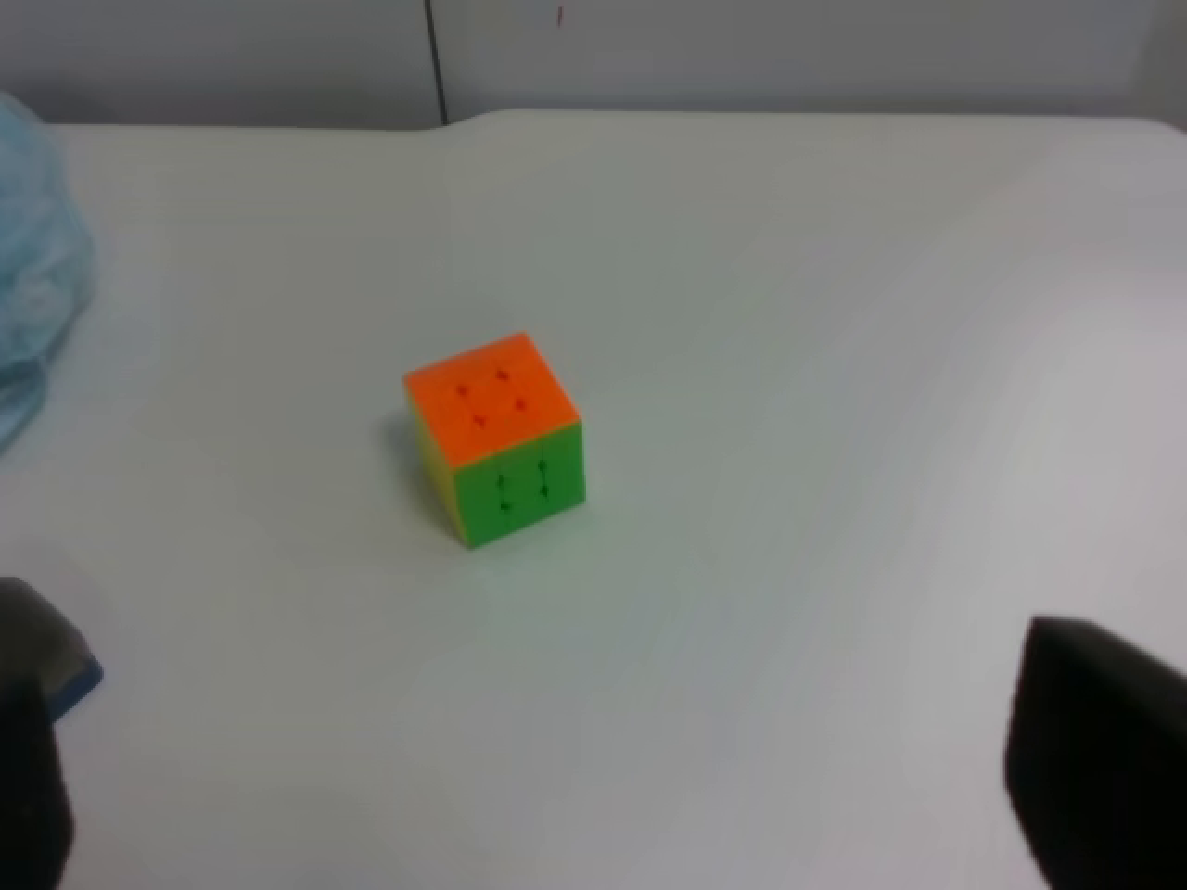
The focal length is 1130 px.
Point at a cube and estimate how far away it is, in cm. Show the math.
Pixel: (496, 418)
Edge pixels: (467, 353), (534, 522)
Size in pixels = sqrt((534 - 467)**2 + (522 - 353)**2) = 182 px
Real size ~ 7.3 cm
Distance from the camera = focal length * real size / size in pixels = 1130 * 7.3 / 182 = 45.3 cm
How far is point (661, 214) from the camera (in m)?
0.591
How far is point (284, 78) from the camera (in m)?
0.689
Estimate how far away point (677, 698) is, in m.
0.416
